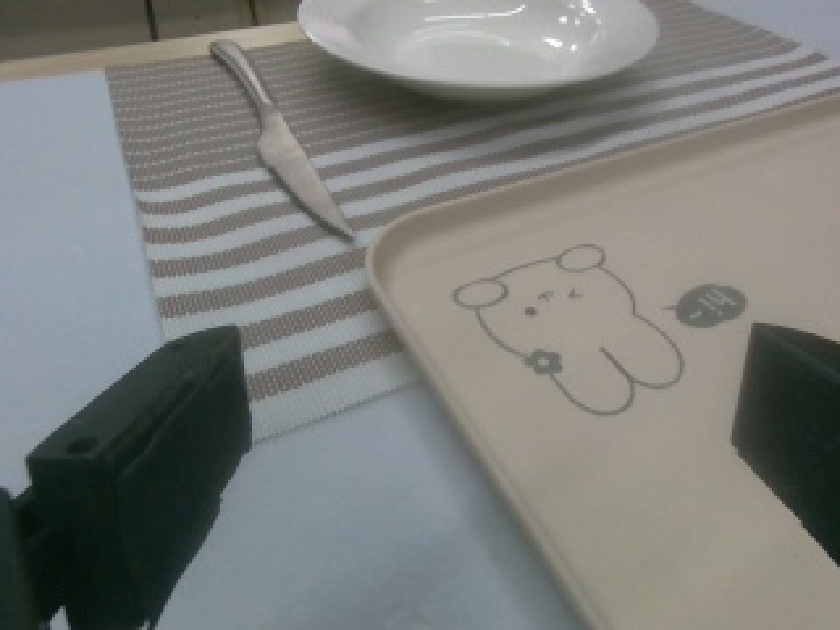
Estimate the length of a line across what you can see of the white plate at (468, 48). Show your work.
True span: about 16.9 cm
Edge pixels: (326, 51), (647, 51)
Apparent span = 647 - 326 = 321 px
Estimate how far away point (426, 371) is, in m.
0.176
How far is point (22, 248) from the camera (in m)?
0.226
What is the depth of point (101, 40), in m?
1.134
